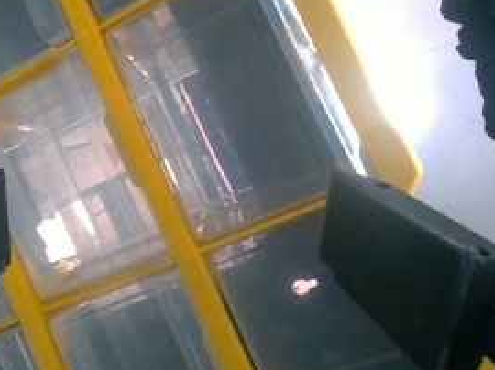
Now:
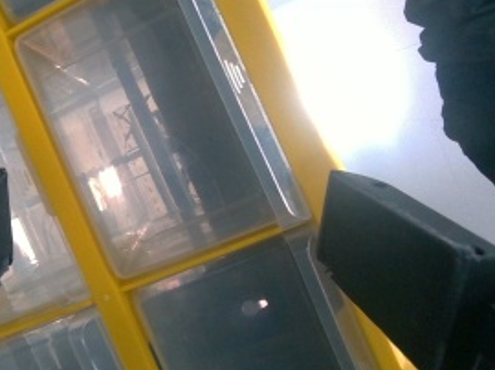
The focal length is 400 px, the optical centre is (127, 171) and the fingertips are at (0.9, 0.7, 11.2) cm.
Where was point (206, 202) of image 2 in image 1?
[265, 179]
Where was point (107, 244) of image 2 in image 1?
[186, 211]
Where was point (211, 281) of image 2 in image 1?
[271, 247]
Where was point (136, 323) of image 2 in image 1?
[212, 280]
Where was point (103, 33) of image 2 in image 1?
[183, 25]
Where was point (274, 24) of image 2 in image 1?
[340, 13]
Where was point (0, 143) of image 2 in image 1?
[91, 123]
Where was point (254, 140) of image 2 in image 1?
[326, 114]
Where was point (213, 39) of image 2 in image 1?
[289, 26]
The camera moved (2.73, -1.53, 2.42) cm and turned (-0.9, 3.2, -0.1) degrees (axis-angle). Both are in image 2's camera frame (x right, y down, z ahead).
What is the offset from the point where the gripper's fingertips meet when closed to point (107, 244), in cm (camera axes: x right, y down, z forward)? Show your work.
In image 1: (186, 211)
Lens distortion: small
With the camera's turn undone = (186, 211) rotated by (0.9, -3.2, 0.1) degrees = (163, 205)
Parallax in x = 163 - 107 = 56 px
Pixels from centre = 163 - 127 = 36 px
Depth = (focal length · move right - pixels from centre · move ahead) / parallax = (400 · 2.73 - 36 · 2.42) / 56 = (1092 - 87.12) / 56 = 1004.88 / 56 = 17.9 cm
Right of the camera = (x - centre x) · depth / focal length = (107 - 127) · 17.9 / 400 = -0.9 cm
Down from the camera = (y - centre y) · depth / focal length = (244 - 171) · 17.9 / 400 = 3.3 cm
From the fingertips = (right, down, depth) - fingertips = (-0.9, 3.3, 17.9) - (0.9, 0.7, 11.2) = (-1.8, 2.6, 6.7) cm
Would the fingertips close on that exact spot? no
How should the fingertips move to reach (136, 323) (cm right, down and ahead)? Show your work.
In image 1: (212, 280)
Lens distortion: small
With the camera's turn undone = (212, 280) rotated by (0.9, -3.2, 0.1) degrees = (188, 272)
Parallax in x = 188 - 136 = 52 px
Pixels from centre = 188 - 127 = 61 px
Depth = (focal length · move right - pixels from centre · move ahead) / parallax = (400 · 2.73 - 61 · 2.42) / 52 = (1092 - 147.62) / 52 = 944.38 / 52 = 18.2 cm
Right of the camera = (x - centre x) · depth / focal length = (136 - 127) · 18.2 / 400 = 0.4 cm
Down from the camera = (y - centre y) · depth / focal length = (323 - 171) · 18.2 / 400 = 6.9 cm
From the fingertips = (right, down, depth) - fingertips = (0.4, 6.9, 18.2) - (0.9, 0.7, 11.2) = (-0.5, 6.2, 7.0) cm
Would the fingertips close on that exact spot? no
